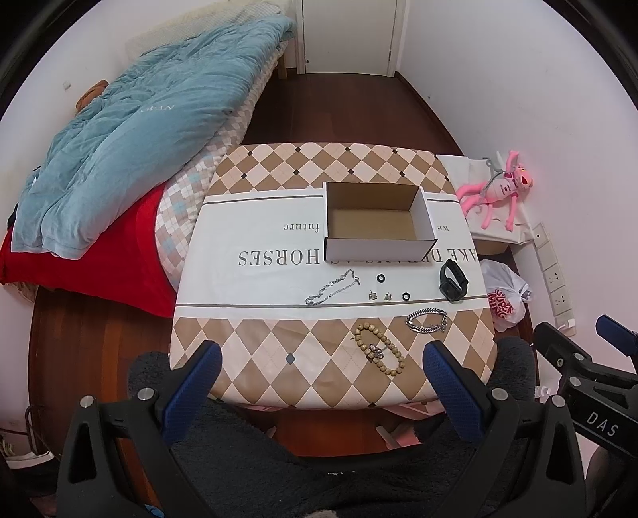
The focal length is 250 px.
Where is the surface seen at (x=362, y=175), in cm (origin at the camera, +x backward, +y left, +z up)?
(-50.6, -9.1, 21.1)

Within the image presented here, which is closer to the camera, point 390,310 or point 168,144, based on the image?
point 390,310

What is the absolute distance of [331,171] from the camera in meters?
0.509

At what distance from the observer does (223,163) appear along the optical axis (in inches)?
20.92

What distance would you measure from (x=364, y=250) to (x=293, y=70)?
7.513ft

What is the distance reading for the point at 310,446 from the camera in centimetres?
63.5

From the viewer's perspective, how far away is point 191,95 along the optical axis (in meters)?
0.443

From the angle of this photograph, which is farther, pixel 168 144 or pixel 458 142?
pixel 458 142

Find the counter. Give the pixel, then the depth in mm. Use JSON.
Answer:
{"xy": [247, 239], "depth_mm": 436}

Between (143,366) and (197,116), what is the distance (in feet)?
1.803

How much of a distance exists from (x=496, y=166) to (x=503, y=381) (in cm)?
92.6

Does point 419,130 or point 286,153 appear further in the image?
point 419,130

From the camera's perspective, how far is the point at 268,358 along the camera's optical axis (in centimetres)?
34.6

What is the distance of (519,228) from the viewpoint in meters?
0.738

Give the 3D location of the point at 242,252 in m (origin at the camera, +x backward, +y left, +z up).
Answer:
(-0.424, 0.142, 0.034)

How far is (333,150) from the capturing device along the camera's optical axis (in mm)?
542

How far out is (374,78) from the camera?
5.675 feet

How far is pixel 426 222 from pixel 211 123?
55.6 cm
